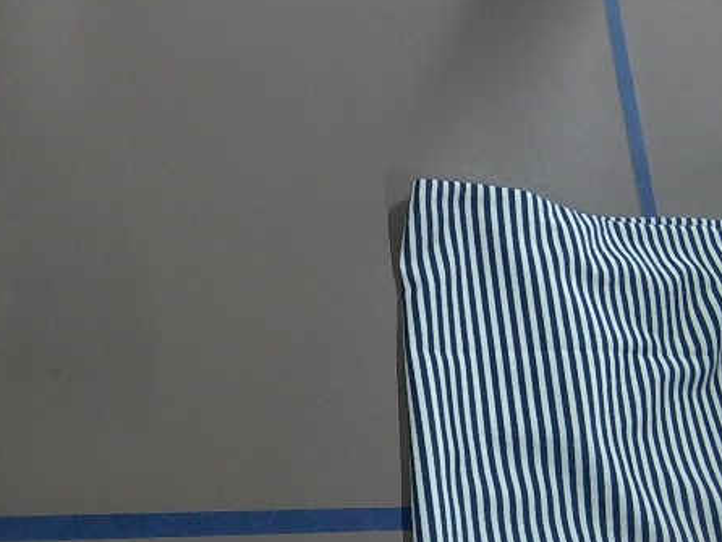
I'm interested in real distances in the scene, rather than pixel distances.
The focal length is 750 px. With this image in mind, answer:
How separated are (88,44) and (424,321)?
222mm

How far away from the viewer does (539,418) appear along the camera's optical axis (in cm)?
36.2

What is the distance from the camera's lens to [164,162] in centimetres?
37.1

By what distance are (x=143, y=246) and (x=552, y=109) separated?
23.8 centimetres

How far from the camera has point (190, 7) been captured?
40.5cm

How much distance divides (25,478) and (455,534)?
187mm

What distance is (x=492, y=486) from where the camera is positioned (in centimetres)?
34.8

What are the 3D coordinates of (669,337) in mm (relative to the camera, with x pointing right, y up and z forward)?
(159, -34, 391)

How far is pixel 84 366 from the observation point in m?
0.331

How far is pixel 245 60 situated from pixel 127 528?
23.9cm

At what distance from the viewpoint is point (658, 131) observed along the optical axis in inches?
17.26

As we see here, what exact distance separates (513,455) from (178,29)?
276mm

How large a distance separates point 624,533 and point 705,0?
1.093 ft

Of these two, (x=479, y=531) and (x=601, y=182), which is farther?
(x=601, y=182)

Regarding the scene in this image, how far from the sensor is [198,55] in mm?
396

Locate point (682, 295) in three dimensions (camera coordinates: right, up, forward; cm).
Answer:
(16.9, -1.3, 40.1)

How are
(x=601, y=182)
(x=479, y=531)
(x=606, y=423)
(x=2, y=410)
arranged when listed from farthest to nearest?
(x=601, y=182) > (x=606, y=423) > (x=479, y=531) > (x=2, y=410)

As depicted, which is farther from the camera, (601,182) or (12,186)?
(601,182)

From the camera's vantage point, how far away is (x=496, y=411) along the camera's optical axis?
0.361 meters

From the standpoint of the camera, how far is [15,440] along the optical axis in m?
0.315

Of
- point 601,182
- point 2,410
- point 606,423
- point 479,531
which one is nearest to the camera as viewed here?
point 2,410

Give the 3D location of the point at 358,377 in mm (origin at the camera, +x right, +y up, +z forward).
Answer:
(-1, -50, 354)

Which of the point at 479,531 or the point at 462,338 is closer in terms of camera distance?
the point at 479,531
